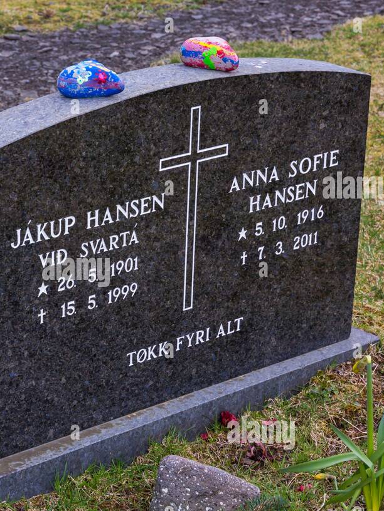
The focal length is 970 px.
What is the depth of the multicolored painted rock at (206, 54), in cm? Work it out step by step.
Edges: (180, 50), (238, 57)
Actual span ≈ 26.1 cm
Span in the image = √((238 - 180)² + (57 - 50)²) = 58 px
Depth = focal length × actual span / span in the image = 970 × 26.1 / 58 = 436.5 cm
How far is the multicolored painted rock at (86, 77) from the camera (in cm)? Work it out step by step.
Edges: (56, 86), (123, 80)
Actual span ≈ 27.1 cm
Span in the image = √((123 - 56)² + (86 - 80)²) = 67 px
Depth = focal length × actual span / span in the image = 970 × 27.1 / 67 = 392.3 cm
